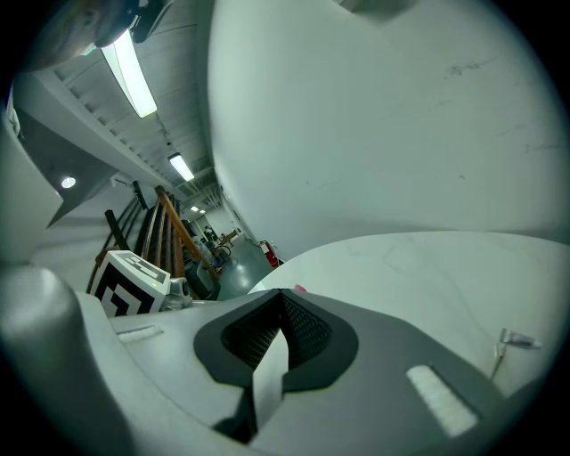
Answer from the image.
The surface at (250, 166) is more remote from the camera than the surface at (399, 186) by 28.3 inches.
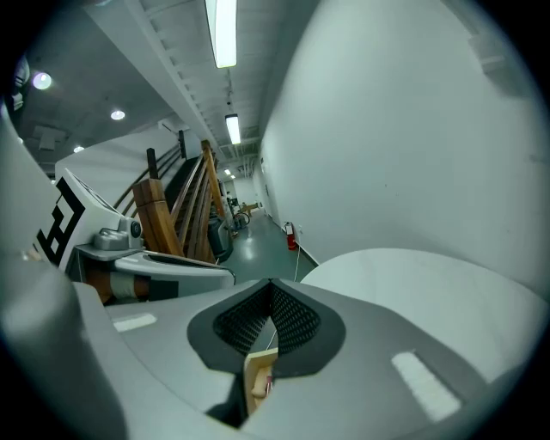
The surface at (224, 262) is more remote from the camera than the surface at (280, 275) by 23.1 inches.
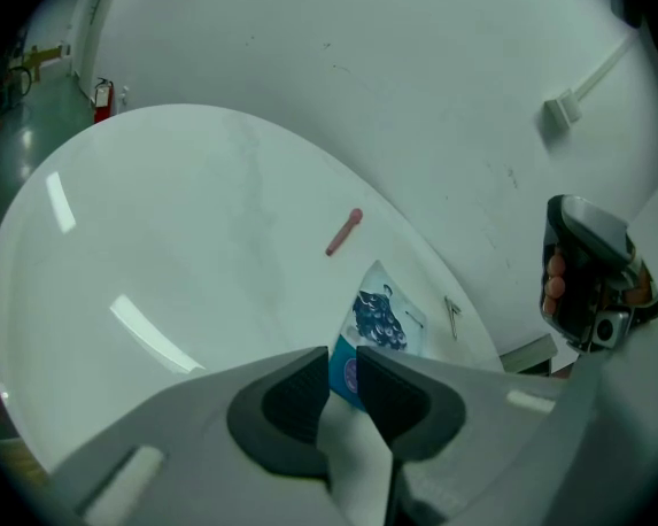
The surface at (392, 293) is more remote from the camera than the surface at (209, 288) by 4.5 inches.
